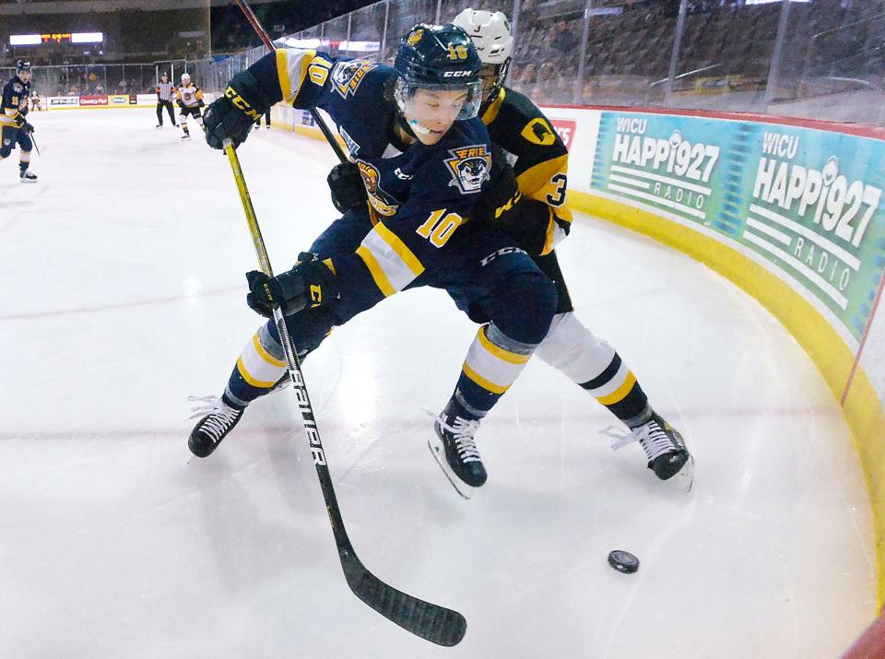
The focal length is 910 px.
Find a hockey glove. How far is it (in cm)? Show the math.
Pixel: (292, 288)
Edge pixels: (246, 299), (335, 277)
Span in pixels = sqrt((335 - 246)**2 + (299 - 277)**2) = 92 px
Real span ~ 24.2 cm
Depth = focal length * real span / span in pixels = 910 * 24.2 / 92 = 239.4 cm
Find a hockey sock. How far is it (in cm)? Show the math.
Pixel: (595, 369)
Edge pixels: (550, 325), (647, 419)
Span in pixels = sqrt((647 - 550)**2 + (419 - 325)**2) = 135 px
Real span ~ 41.5 cm
Depth = focal length * real span / span in pixels = 910 * 41.5 / 135 = 279.7 cm
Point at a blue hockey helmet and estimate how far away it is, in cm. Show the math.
Pixel: (439, 64)
Edge pixels: (400, 44), (481, 88)
Span in pixels = sqrt((481 - 400)**2 + (88 - 44)**2) = 92 px
Real span ~ 23.5 cm
Depth = focal length * real span / span in pixels = 910 * 23.5 / 92 = 232.4 cm
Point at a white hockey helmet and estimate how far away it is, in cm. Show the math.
Pixel: (489, 41)
Edge pixels: (477, 9), (502, 86)
Span in pixels = sqrt((502 - 477)**2 + (86 - 9)**2) = 81 px
Real span ~ 26.6 cm
Depth = focal length * real span / span in pixels = 910 * 26.6 / 81 = 298.8 cm
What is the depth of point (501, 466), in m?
2.893
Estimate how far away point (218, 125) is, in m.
2.857
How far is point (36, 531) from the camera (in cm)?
249.7
